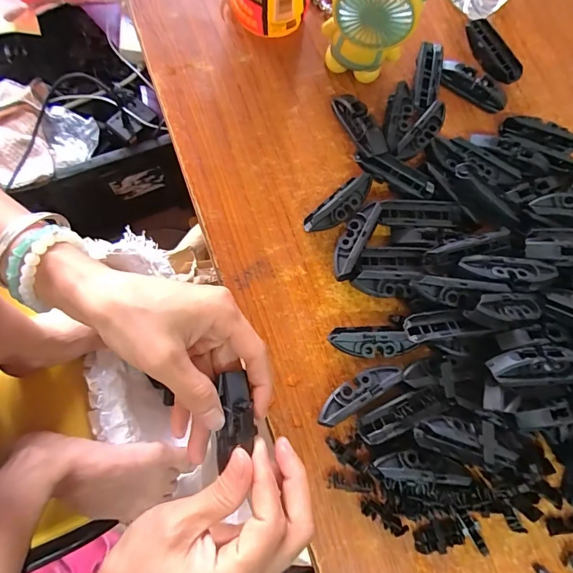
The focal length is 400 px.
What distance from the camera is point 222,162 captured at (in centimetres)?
33.8

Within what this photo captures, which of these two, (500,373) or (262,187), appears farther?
(262,187)

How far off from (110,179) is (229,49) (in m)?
0.41

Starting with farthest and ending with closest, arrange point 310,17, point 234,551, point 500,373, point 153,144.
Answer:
point 153,144
point 310,17
point 500,373
point 234,551

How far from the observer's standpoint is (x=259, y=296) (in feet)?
1.05

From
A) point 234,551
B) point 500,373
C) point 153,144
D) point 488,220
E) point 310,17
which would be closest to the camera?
point 234,551

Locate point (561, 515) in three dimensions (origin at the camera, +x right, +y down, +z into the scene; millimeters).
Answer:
(207, 171, 324)

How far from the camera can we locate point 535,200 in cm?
34.3

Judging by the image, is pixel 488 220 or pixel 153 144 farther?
pixel 153 144

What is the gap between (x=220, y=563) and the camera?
0.689ft

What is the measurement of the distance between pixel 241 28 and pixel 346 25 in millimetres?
107

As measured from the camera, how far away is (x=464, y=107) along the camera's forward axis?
371 mm

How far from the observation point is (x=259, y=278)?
1.066 feet

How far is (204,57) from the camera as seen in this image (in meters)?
0.35

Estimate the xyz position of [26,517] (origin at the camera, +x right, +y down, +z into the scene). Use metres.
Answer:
(-0.208, 0.182, 0.332)

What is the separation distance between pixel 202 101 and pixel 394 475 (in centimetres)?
33.6

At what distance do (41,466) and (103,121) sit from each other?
1.737 feet

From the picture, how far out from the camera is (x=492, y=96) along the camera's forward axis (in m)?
0.36

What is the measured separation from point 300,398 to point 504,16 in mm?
431

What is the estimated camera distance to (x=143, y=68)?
26.43 inches

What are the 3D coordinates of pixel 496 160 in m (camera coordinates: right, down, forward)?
(0.185, -0.112, 0.348)

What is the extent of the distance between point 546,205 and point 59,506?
55.6 cm

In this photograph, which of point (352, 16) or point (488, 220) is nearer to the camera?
point (352, 16)
